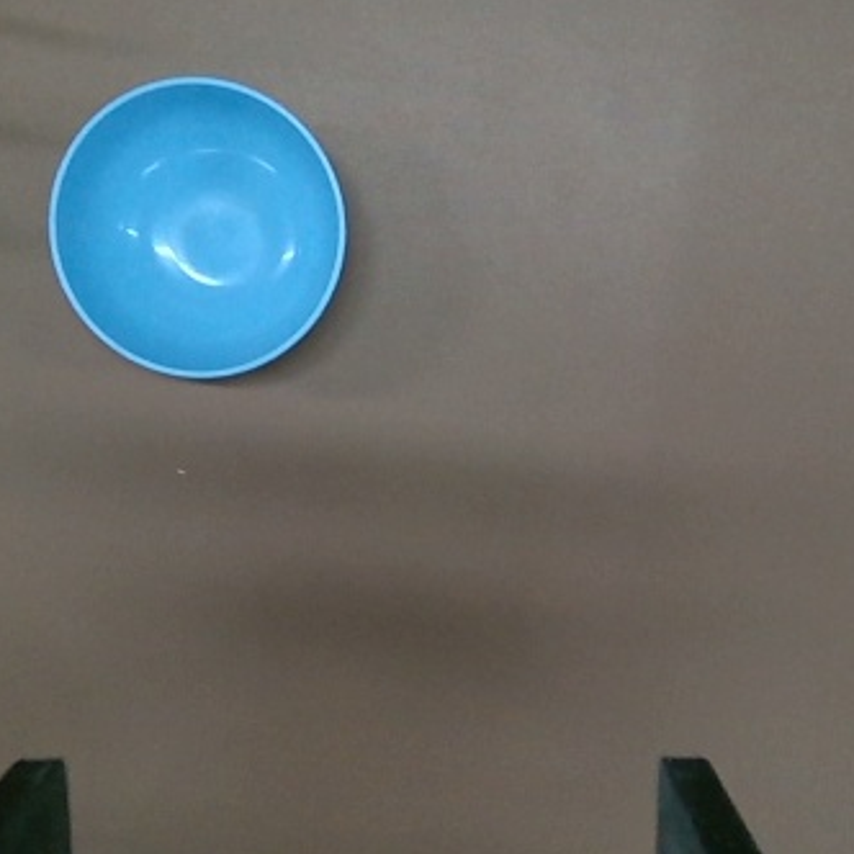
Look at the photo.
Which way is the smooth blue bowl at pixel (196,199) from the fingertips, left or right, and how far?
10.4 cm left.
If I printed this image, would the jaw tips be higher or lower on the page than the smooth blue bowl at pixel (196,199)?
Lower.
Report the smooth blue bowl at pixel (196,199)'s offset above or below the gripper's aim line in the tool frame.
13.2 cm up.
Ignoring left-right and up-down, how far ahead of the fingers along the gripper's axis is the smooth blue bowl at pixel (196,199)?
Approx. 33.2 cm.
